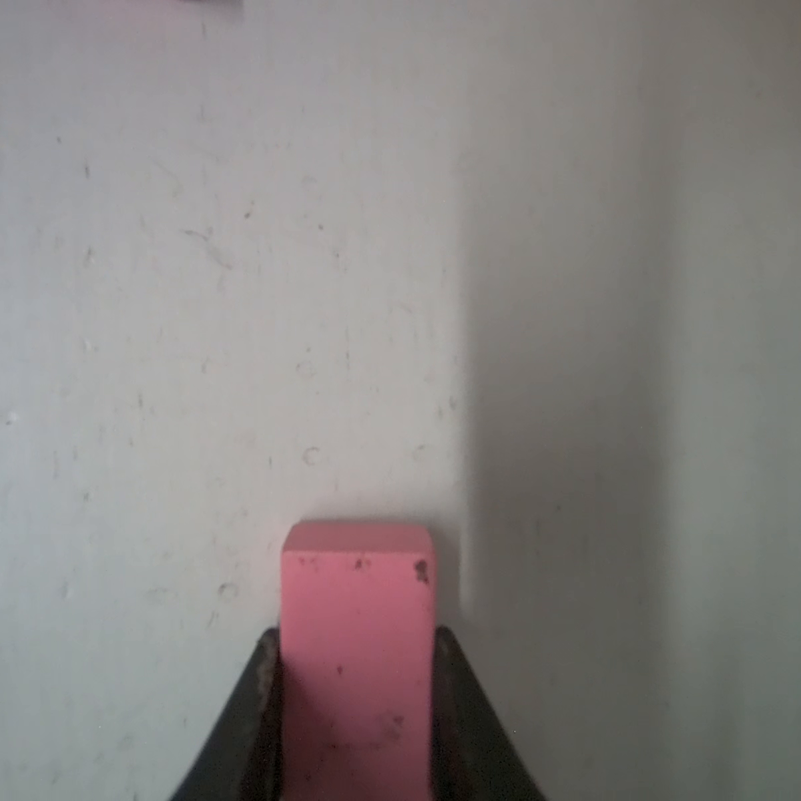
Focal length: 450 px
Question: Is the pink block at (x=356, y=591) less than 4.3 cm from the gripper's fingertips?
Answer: Yes

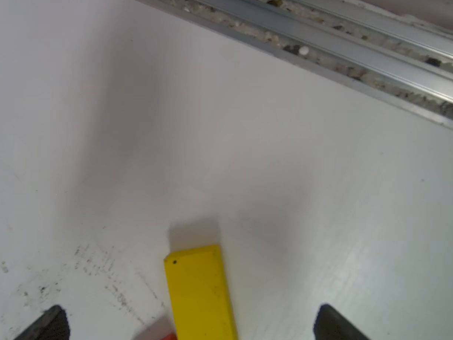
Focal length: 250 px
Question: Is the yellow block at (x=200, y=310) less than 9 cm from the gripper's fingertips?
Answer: Yes

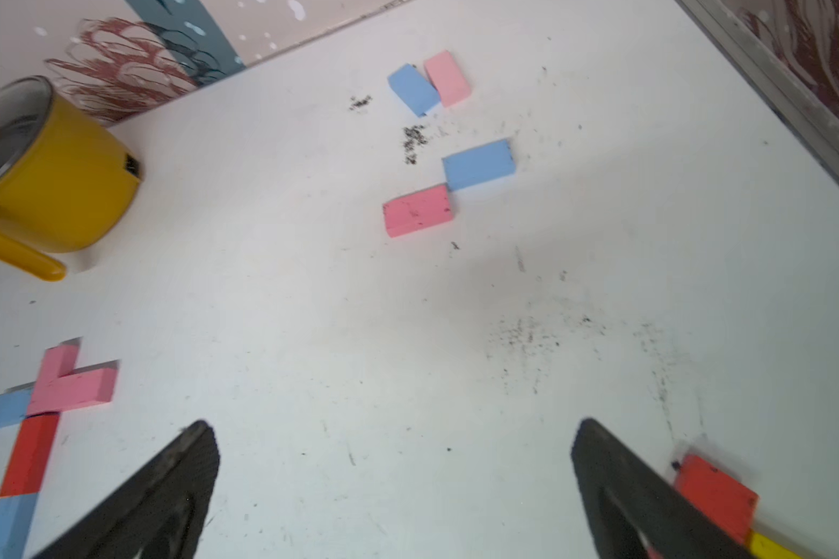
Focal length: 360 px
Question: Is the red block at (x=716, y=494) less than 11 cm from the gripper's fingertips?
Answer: No

